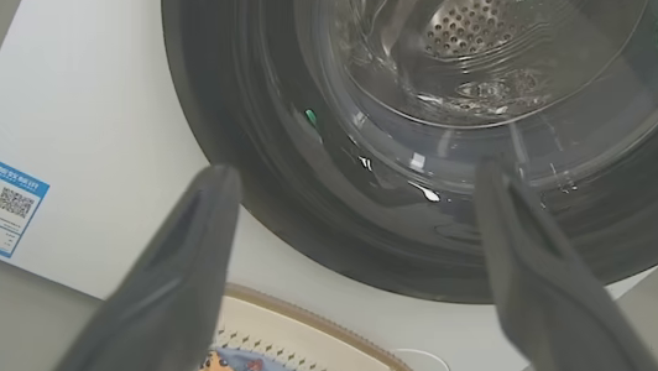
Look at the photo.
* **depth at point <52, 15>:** 43.2 centimetres
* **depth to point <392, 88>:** 50.6 centimetres
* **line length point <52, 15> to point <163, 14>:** 9.2 centimetres
